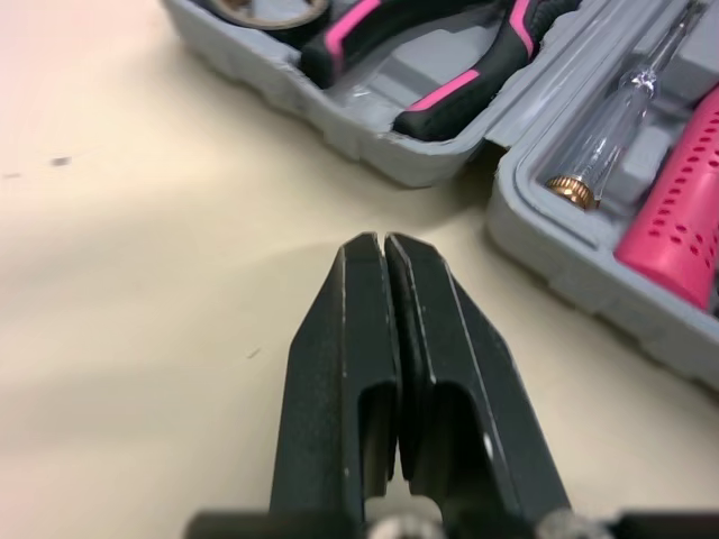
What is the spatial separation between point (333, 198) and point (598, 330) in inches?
3.13

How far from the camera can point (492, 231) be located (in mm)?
117

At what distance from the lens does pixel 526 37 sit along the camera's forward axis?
13.4cm

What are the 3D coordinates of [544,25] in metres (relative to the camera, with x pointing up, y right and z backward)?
(0.078, 0.059, -0.140)

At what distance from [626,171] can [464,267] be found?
58mm

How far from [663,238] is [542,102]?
0.048 metres

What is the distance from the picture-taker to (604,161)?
125mm

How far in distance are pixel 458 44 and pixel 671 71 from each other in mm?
69

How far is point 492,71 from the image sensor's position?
0.128 metres

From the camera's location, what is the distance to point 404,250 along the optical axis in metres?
0.081

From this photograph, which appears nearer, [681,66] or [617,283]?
[617,283]

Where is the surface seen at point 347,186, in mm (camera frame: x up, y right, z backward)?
(24, -4, -130)

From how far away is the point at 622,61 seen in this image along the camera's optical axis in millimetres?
136

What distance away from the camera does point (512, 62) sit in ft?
0.430

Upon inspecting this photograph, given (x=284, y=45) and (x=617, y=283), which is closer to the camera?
(x=617, y=283)

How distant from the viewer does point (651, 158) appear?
13.1 centimetres

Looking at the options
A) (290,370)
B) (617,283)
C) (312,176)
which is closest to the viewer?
(290,370)

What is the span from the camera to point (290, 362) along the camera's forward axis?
0.062m

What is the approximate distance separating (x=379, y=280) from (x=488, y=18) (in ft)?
0.431

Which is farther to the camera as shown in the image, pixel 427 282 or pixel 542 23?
pixel 542 23

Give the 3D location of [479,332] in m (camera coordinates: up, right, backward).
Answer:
(-0.009, 0.018, -0.065)

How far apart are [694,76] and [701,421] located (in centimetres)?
10.8

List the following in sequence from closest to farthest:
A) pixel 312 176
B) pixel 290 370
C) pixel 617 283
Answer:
pixel 290 370, pixel 617 283, pixel 312 176
